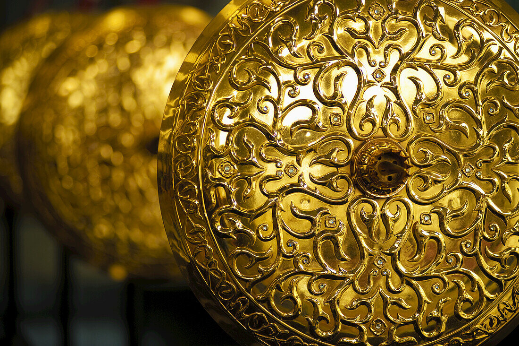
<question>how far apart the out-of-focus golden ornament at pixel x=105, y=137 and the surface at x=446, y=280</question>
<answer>Estimated: 0.512m.</answer>
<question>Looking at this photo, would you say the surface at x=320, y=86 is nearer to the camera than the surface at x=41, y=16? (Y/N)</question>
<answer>Y</answer>
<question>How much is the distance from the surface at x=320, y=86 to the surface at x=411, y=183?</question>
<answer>I'd say 0.176m.</answer>
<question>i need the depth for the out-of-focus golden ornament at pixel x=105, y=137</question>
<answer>It's roughly 1.064m from the lens.</answer>
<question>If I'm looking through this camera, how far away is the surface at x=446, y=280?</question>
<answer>0.979m.</answer>
